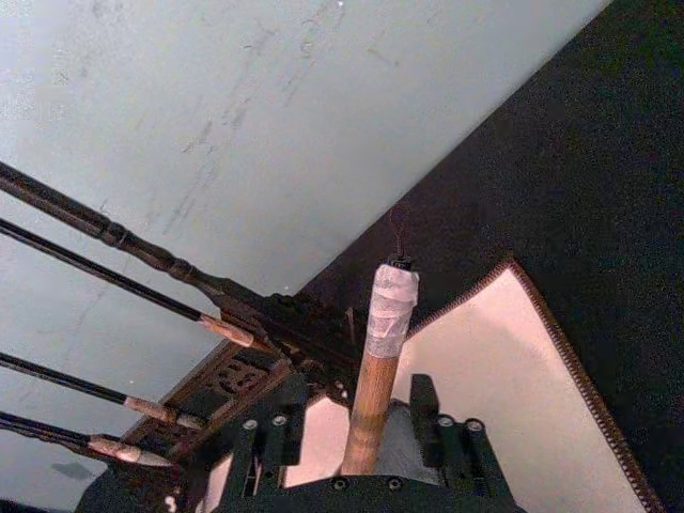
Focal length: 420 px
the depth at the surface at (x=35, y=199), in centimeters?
21.0
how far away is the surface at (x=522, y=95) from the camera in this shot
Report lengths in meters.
0.336
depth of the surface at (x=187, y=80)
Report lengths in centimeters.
33.3
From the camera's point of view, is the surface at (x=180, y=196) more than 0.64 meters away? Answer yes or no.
no
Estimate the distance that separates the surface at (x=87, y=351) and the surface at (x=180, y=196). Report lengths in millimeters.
293
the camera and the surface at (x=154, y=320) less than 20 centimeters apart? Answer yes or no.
no
